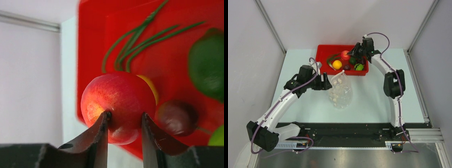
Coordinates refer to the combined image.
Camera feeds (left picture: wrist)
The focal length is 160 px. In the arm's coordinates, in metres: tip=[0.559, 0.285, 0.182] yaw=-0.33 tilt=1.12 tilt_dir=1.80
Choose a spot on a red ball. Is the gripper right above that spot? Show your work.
Red ball: pixel (118, 102)
Where the gripper would land: (125, 114)
Offset right in the picture ≈ -0.001 m
Offset up in the picture ≈ 0.012 m
Picture right, in the arm's axes = (cos(yaw), sin(yaw)) = (cos(-0.33), sin(-0.33)) = (0.946, -0.324)
Picture up, in the arm's axes = (-sin(yaw), cos(yaw)) = (0.324, 0.946)
Move = offset right × picture right + offset up × picture up = -0.001 × (0.946, -0.324) + 0.012 × (0.324, 0.946) = (0.003, 0.012) m
Target = tip + move = (0.559, 0.285) + (0.003, 0.012) = (0.562, 0.297) m
Length of the move = √(0.003² + 0.012²) = 0.012 m
Lined up (within 0.02 m)? 0.012 < 0.02, so yes
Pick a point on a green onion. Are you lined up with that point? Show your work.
Green onion: pixel (147, 44)
Where the gripper would land: (125, 114)
Offset right in the picture ≈ -0.101 m, ignoring height (the point only appears right of the landing spot because of the viewpoint)
Offset up in the picture ≈ 0.120 m
Picture right, in the arm's axes = (cos(yaw), sin(yaw)) = (cos(-0.33), sin(-0.33)) = (0.946, -0.324)
Picture up, in the arm's axes = (-sin(yaw), cos(yaw)) = (0.324, 0.946)
Move = offset right × picture right + offset up × picture up = -0.101 × (0.946, -0.324) + 0.120 × (0.324, 0.946) = (-0.057, 0.146) m
Target = tip + move = (0.559, 0.285) + (-0.057, 0.146) = (0.502, 0.431) m
Length of the move = √((-0.057)² + 0.146²) = 0.157 m
Lined up (within 0.02 m)? 0.157 ≥ 0.02, so no
